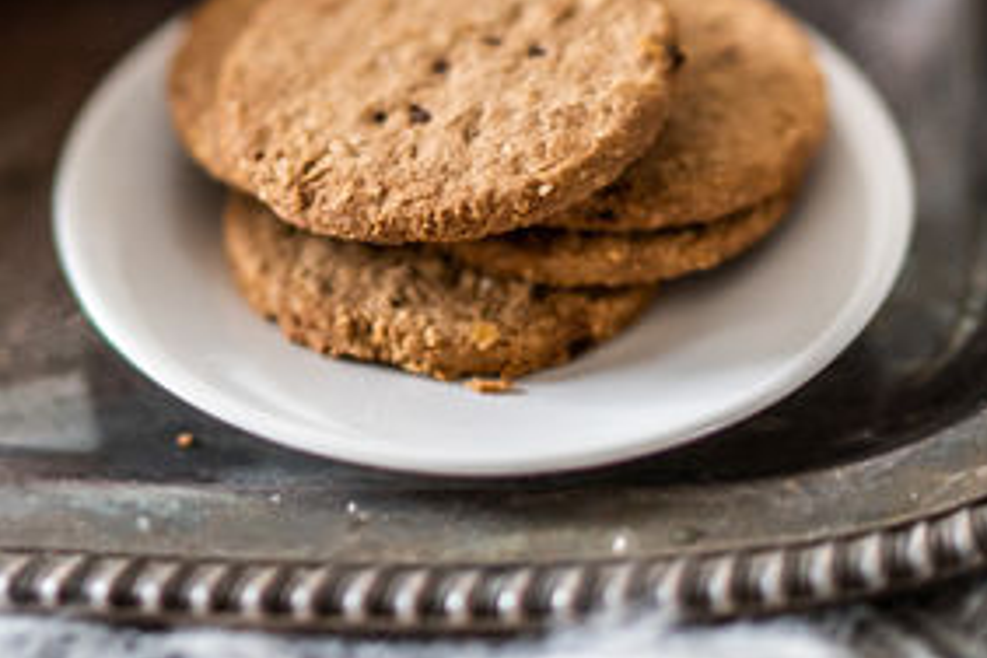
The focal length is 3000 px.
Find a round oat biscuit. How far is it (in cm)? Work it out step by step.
Position in the image: (446, 82)
Endpoints: (218, 124), (670, 36)
Size in the image = sqrt((670 - 218)^2 + (124 - 36)^2) = 460 px
Actual size ≈ 6.6 cm
Depth = focal length * actual size / size in the image = 3000 * 6.6 / 460 = 43.0 cm
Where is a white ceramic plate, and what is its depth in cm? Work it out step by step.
Position in the image: (453, 425)
Endpoints: (75, 285), (866, 320)
Size in the image = sqrt((866 - 75)^2 + (320 - 285)^2) = 792 px
Actual size ≈ 11.3 cm
Depth = focal length * actual size / size in the image = 3000 * 11.3 / 792 = 42.8 cm
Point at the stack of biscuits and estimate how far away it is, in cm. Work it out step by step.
Position in the image: (484, 134)
Endpoints: (183, 141), (820, 127)
Size in the image = sqrt((820 - 183)^2 + (141 - 127)^2) = 637 px
Actual size ≈ 9.1 cm
Depth = focal length * actual size / size in the image = 3000 * 9.1 / 637 = 42.9 cm
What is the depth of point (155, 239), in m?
0.448
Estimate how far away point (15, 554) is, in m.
0.402
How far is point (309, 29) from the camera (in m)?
0.448
